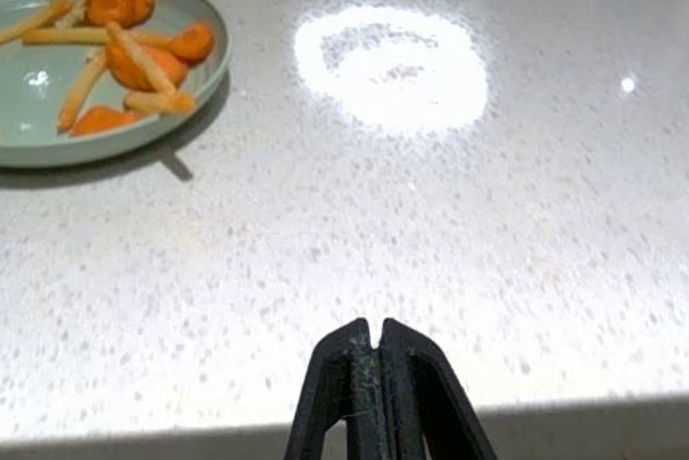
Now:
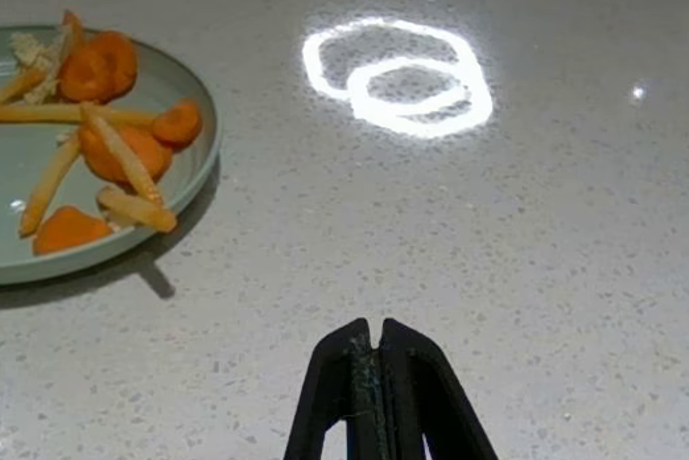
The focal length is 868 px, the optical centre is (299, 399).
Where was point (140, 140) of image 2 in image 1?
[160, 55]
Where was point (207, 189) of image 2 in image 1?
[220, 96]
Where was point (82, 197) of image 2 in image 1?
[111, 99]
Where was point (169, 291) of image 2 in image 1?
[188, 175]
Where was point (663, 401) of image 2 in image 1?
[612, 257]
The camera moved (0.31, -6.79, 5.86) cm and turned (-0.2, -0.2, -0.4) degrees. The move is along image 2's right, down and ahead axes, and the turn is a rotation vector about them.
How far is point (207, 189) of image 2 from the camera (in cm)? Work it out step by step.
In image 1: (220, 96)
Lens distortion: small
With the camera's turn undone = (220, 96) rotated by (0.2, 0.2, 0.4) degrees = (225, 92)
Shift in y = 92 − 189 = -97 px
Pixels from centre = 92 − 399 = -307 px
Depth = (focal length × move down − pixels from centre × move ahead) / shift = (868 × (-6.79) − (-307) × 5.86) / (-97) = (-5893.72 − (-1799.02)) / (-97) = -4094.7 / (-97) = 42.2 cm
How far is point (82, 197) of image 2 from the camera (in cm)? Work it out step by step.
In image 1: (111, 99)
Lens distortion: small
With the camera's turn undone = (111, 99) rotated by (0.2, 0.2, 0.4) degrees = (116, 95)
Shift in y = 95 − 197 = -102 px
Pixels from centre = 95 − 399 = -304 px
Depth = (focal length × move down − pixels from centre × move ahead) / shift = (868 × (-6.79) − (-304) × 5.86) / (-102) = (-5893.72 − (-1781.44)) / (-102) = -4112.28 / (-102) = 40.3 cm
